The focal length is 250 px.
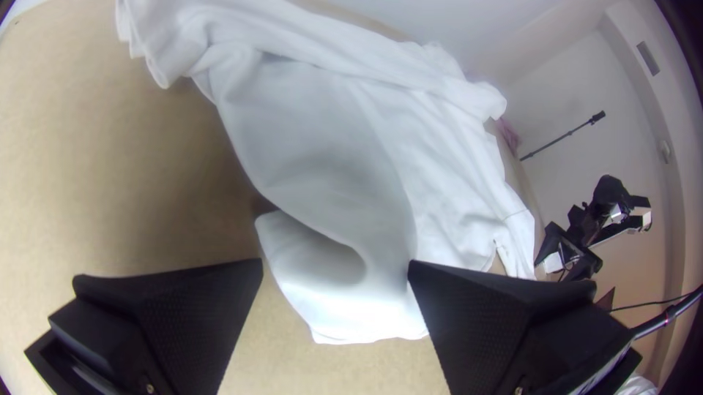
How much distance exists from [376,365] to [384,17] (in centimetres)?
71.9

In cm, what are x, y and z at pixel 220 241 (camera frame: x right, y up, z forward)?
(-5.5, -1.9, 11.2)

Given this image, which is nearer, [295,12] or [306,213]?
[306,213]

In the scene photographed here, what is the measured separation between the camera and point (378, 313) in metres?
0.10

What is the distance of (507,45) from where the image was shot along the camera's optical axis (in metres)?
0.87

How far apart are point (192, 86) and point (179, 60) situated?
0.03m

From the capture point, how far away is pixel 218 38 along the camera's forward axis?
0.382ft

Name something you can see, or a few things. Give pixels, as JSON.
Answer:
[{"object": "shirt", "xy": [330, 140]}]

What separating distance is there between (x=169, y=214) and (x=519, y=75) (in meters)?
2.20

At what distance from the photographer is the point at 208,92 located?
0.441 ft

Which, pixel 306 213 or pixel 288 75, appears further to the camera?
pixel 288 75

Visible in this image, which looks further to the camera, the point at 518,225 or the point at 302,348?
the point at 518,225

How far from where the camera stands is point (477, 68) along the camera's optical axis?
3.437 feet

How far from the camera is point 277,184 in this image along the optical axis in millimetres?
114

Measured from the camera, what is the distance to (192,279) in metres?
0.06

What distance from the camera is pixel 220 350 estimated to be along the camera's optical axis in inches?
2.71

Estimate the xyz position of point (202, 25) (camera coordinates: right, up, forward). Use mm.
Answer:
(-75, 101, 103)

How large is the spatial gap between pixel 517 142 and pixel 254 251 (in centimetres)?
87.5
